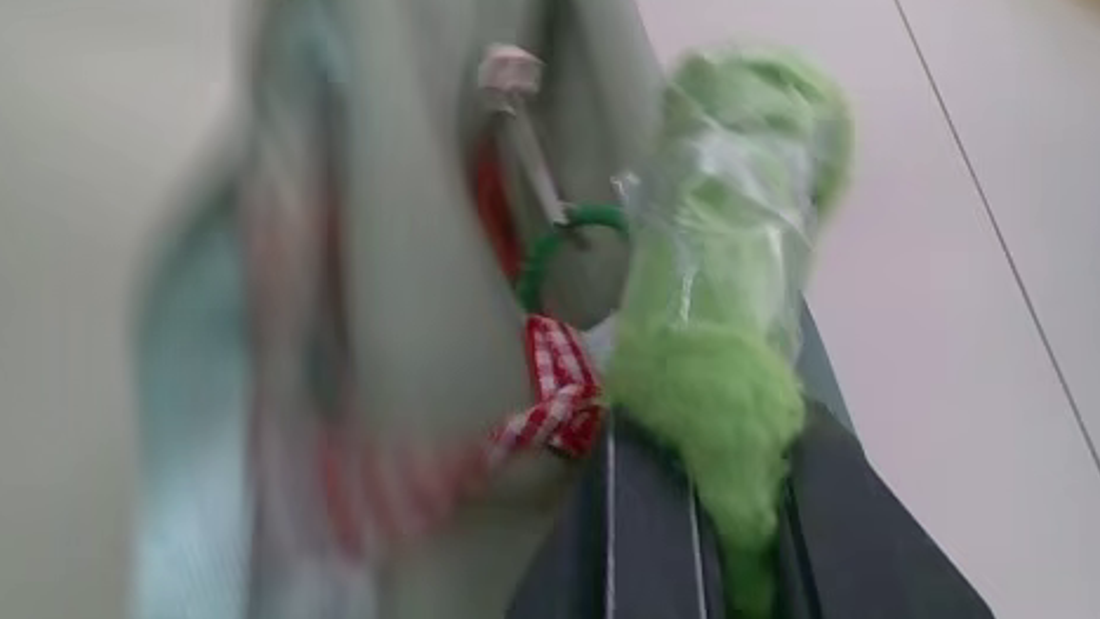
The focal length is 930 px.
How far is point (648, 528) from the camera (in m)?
0.066
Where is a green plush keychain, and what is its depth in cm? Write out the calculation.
Location: (747, 180)
Endpoints: (605, 380), (803, 410)
Size in pixels = √((803 − 605)² + (410 − 380)²) = 200 px
Physical size ≈ 1.8 cm
Distance = focal length × physical size / size in pixels = 930 × 1.8 / 200 = 8.4 cm
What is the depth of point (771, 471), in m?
0.071
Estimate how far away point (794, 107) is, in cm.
9.1
